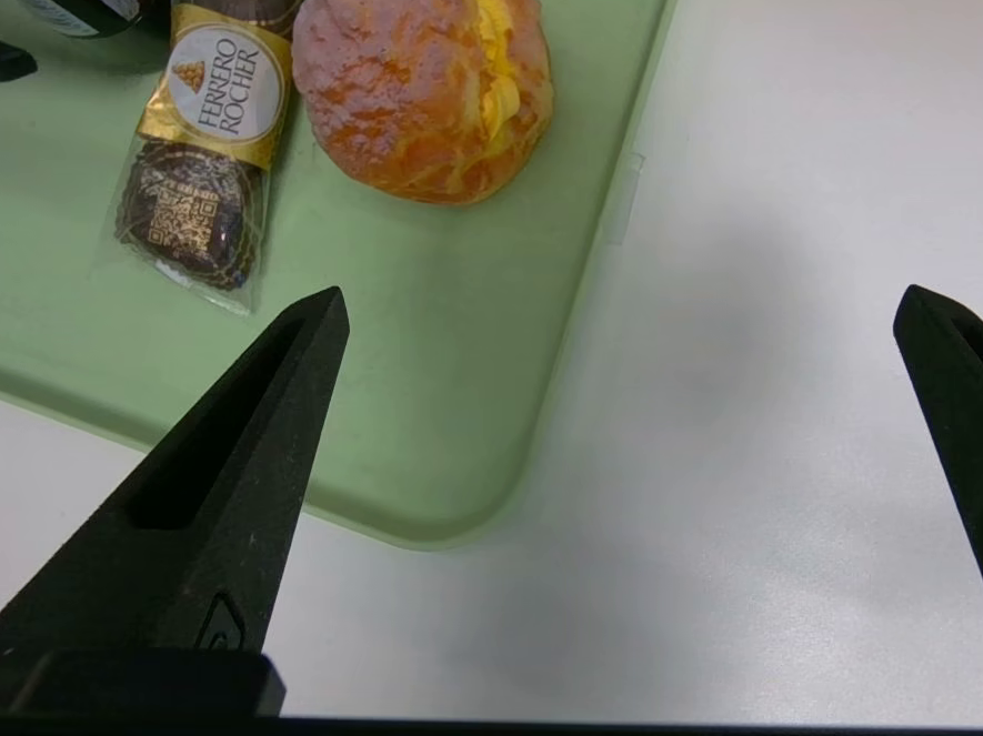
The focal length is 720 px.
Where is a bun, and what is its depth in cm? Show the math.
Location: (422, 71)
Edge pixels: (293, 73), (550, 73)
Apparent span = 550 - 293 = 257 px
True span ≈ 7.3 cm
Depth = focal length * true span / apparent span = 720 * 7.3 / 257 = 20.5 cm
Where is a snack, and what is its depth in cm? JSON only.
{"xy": [213, 125], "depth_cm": 22.1}
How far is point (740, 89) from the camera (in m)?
0.234
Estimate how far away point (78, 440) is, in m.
0.254
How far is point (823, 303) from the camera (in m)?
0.222
